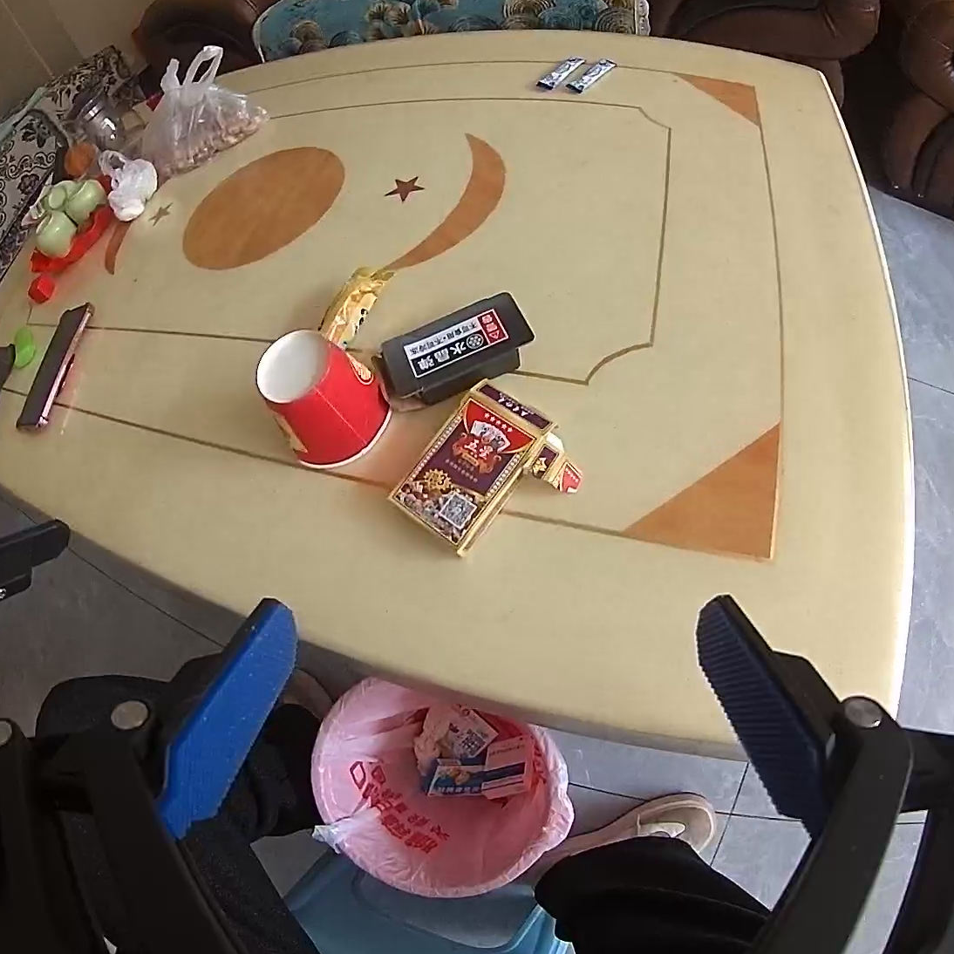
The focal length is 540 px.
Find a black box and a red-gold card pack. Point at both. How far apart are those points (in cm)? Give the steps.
Black box: pixel (459, 349), depth ≈ 35.7 cm
Red-gold card pack: pixel (469, 473), depth ≈ 32.8 cm
Offset across the image ≈ 8.4 cm
Depth offset = 35.7 − 32.8 = 2.9 cm
Total distance = √(offset across the image² + depth offset²) = √(8.4² + 2.9²) = 8.9 cm
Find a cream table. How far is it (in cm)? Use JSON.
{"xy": [764, 260], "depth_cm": 38.2}
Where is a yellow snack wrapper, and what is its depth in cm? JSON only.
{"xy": [354, 301], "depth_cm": 38.3}
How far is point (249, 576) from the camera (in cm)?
34.9
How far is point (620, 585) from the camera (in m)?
0.312
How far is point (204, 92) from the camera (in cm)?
50.6
